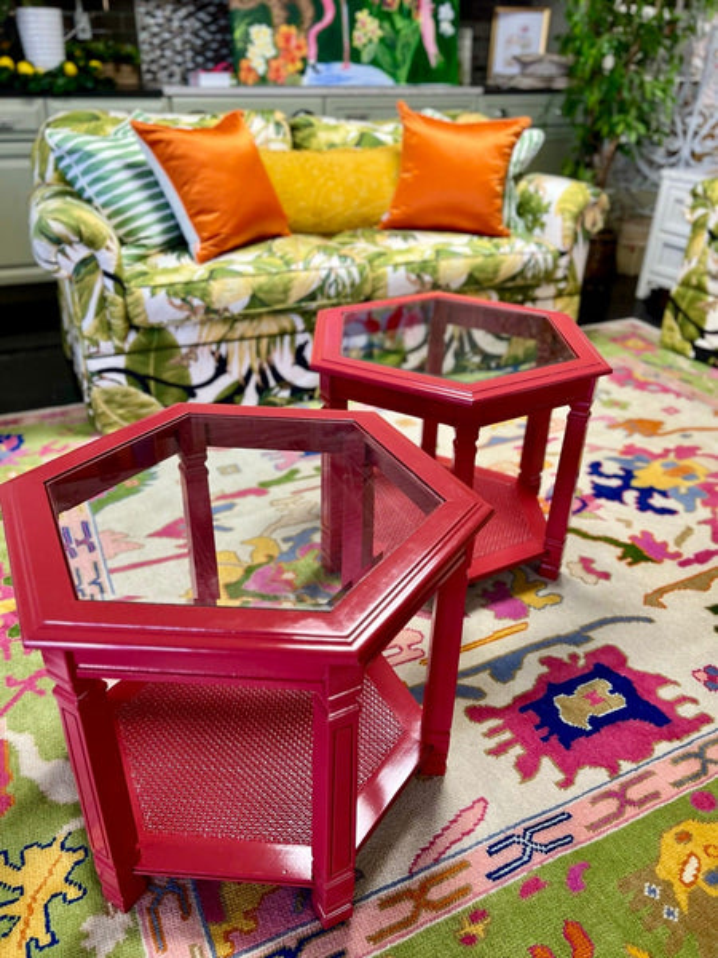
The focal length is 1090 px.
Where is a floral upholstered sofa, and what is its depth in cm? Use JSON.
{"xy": [270, 278], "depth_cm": 353.4}
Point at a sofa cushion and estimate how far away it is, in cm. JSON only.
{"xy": [243, 281], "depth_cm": 349.5}
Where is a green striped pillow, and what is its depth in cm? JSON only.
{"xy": [117, 184], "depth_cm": 352.4}
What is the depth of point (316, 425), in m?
2.48
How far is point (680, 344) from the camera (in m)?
4.22
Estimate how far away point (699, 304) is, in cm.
410.4
